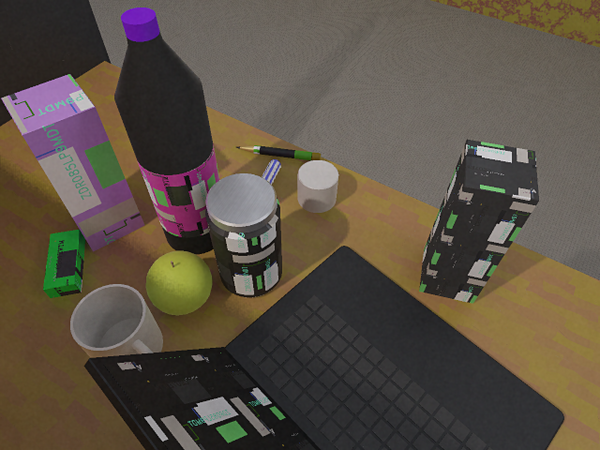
the bottle located at 167,131 or the point at 505,135 farther away: the point at 505,135
the box located at 77,157 distance from lens: 20.3 inches
depth at the point at 257,370: 20.3 inches
range to the point at 289,214: 26.4 inches
the box located at 77,157 ↔ the bottle located at 167,131 distance: 5.3 inches
